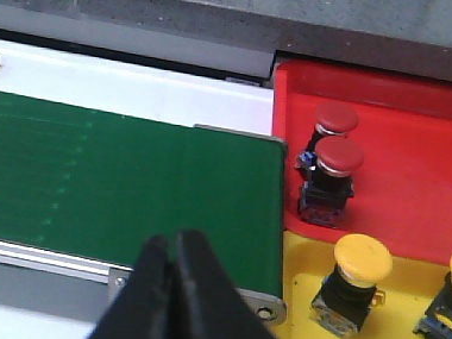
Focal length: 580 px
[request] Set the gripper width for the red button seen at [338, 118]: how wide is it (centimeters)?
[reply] 3.4
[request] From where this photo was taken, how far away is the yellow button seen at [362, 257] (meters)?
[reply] 0.384
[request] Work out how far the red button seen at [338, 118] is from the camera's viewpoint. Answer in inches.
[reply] 19.6
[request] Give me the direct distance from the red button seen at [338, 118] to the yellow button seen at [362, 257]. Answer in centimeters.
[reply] 14.6
